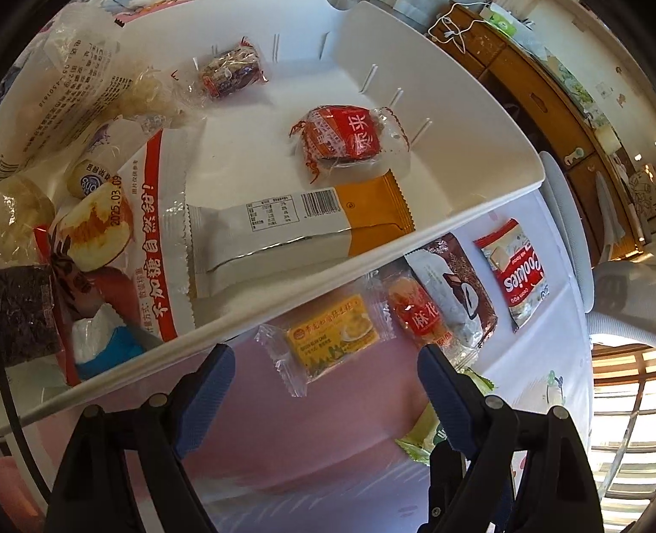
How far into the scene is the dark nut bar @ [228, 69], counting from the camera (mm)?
261

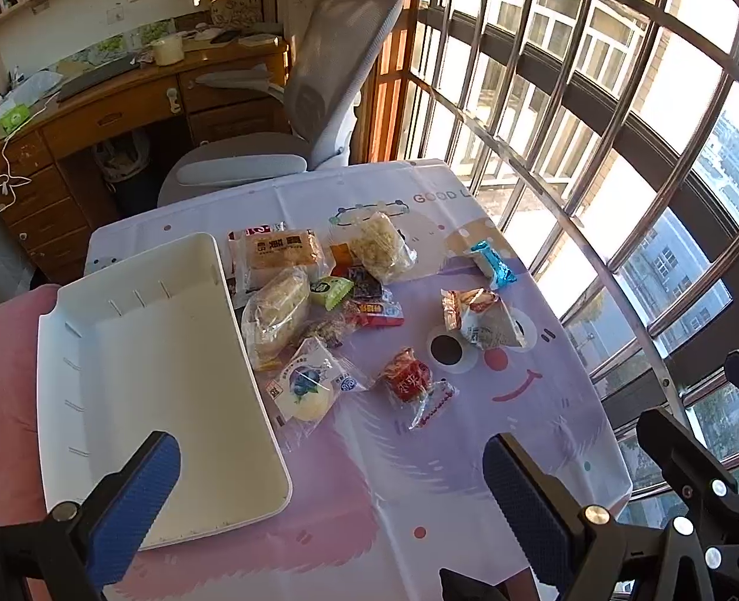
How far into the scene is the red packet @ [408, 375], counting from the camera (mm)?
374

